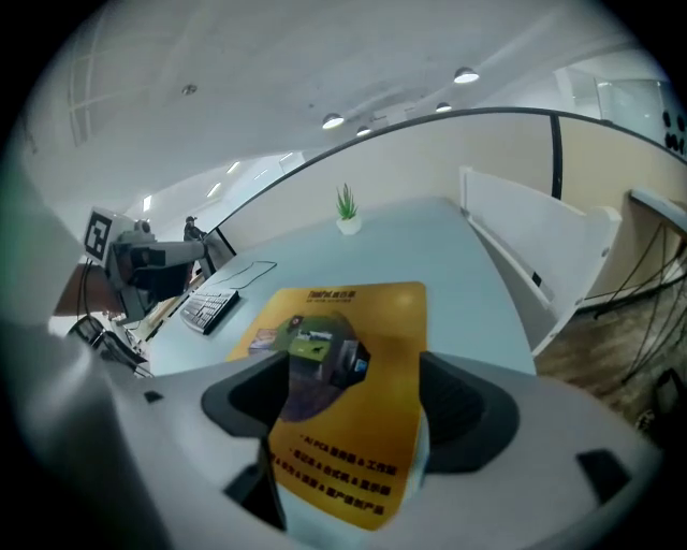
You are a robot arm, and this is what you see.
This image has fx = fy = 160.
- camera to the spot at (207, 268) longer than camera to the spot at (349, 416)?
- yes
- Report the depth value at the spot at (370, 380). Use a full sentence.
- The spot at (370, 380) sits 131 mm from the camera.
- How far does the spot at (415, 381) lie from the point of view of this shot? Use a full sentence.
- The distance from the camera to the spot at (415, 381) is 117 mm.
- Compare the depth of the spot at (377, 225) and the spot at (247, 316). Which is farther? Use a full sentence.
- From the camera's viewpoint, the farther of the spot at (377, 225) and the spot at (247, 316) is the spot at (377, 225).
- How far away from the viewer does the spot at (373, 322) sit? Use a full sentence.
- As far as I can tell, the spot at (373, 322) is 185 mm from the camera.
